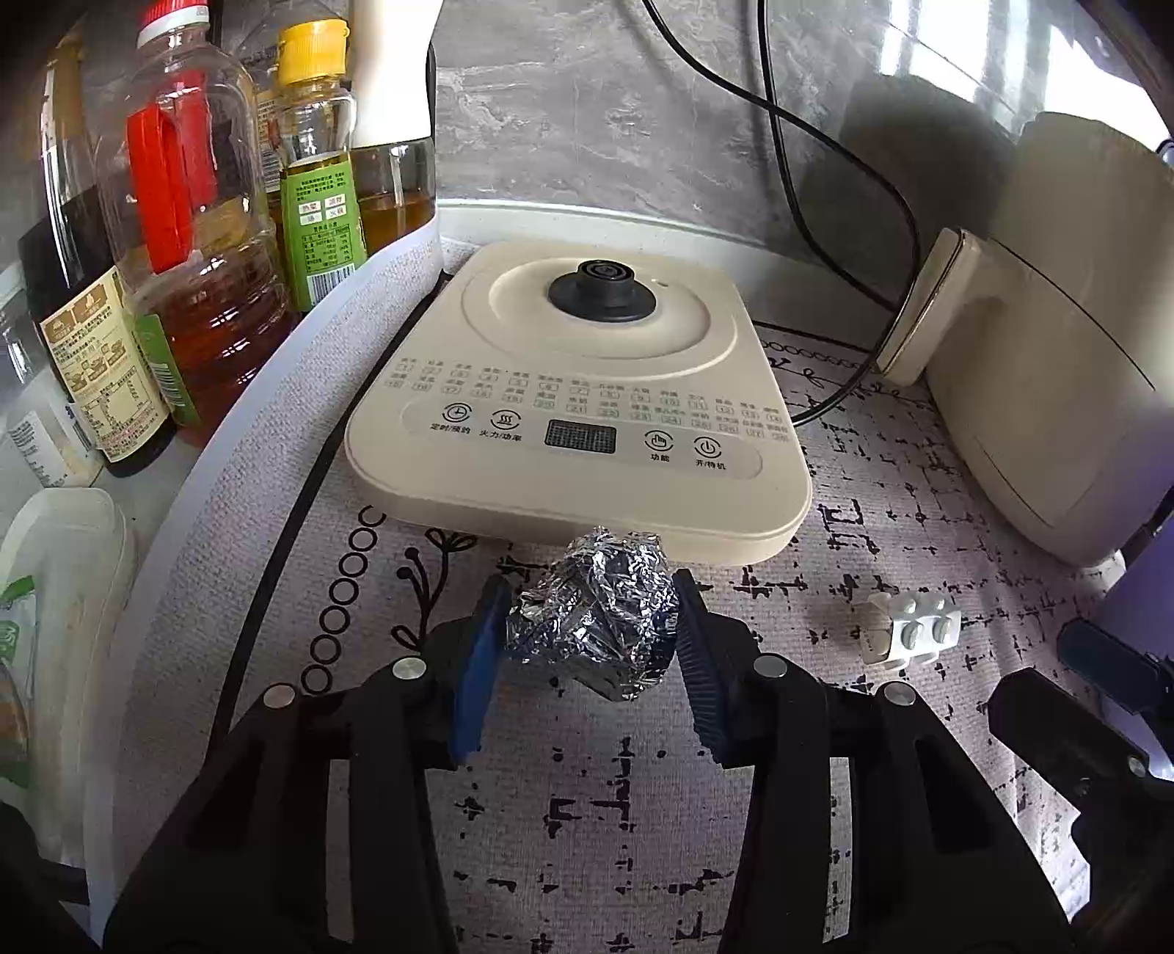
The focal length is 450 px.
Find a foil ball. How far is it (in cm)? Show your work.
Location: (593, 615)
Edge pixels: (540, 578), (674, 636)
Span in the image = √((674 − 540)² + (636 − 578)²) = 146 px
Physical span ≈ 3.5 cm
Depth = focal length × physical span / span in the image = 450 × 3.5 / 146 = 10.8 cm
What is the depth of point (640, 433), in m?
0.16
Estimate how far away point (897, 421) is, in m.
0.24
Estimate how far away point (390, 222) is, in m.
0.22
